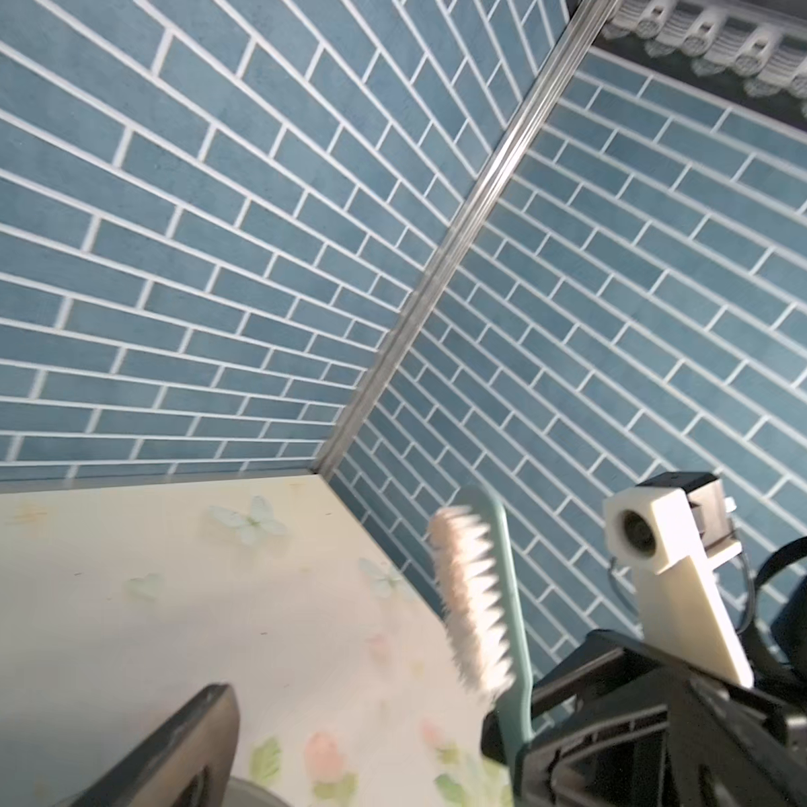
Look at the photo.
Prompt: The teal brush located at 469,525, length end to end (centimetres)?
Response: Best guess, 9.5 cm.

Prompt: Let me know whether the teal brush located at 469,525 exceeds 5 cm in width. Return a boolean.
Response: False

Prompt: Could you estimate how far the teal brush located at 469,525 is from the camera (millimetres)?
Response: Approximately 150 mm.

